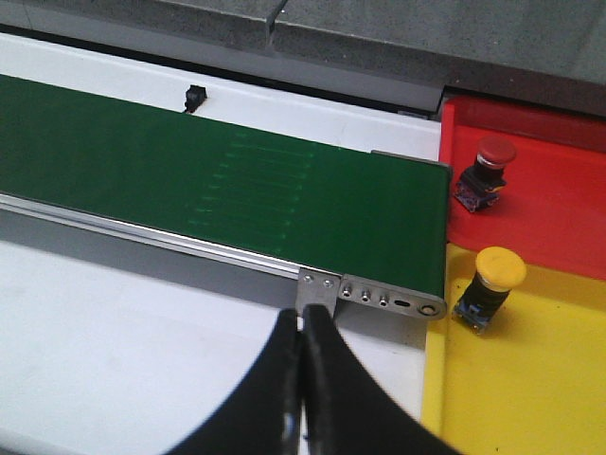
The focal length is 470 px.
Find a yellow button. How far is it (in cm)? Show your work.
Pixel: (499, 265)
Opposite edges: (487, 247), (514, 286)
Span in the image = √((514 − 487)² + (286 − 247)²) = 47 px
Physical span ≈ 3.6 cm
Distance from the camera = focal length × physical span ÷ span in the image = 470 × 3.6 ÷ 47 = 36.0 cm
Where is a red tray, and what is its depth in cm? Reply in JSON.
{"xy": [547, 217], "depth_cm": 49.9}
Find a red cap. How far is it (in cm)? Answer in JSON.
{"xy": [495, 149], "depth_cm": 44.9}
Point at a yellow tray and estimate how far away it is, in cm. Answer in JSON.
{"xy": [518, 389], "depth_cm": 37.1}
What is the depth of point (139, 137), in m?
0.446
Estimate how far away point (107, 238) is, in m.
0.453
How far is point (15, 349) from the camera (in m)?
0.374
